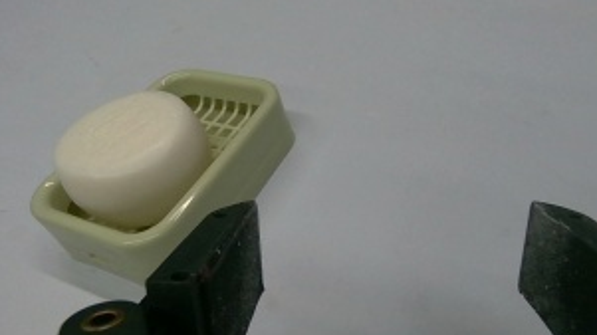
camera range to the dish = 223 millimetres
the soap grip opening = 64 millimetres
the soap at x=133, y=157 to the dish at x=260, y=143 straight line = 62 millimetres
